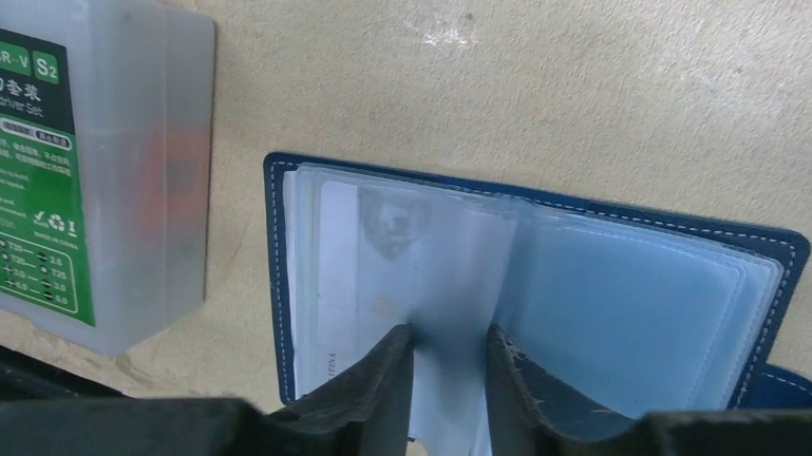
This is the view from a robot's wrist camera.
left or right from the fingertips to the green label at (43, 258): left
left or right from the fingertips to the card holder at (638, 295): right
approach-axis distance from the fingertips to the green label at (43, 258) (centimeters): 1.0
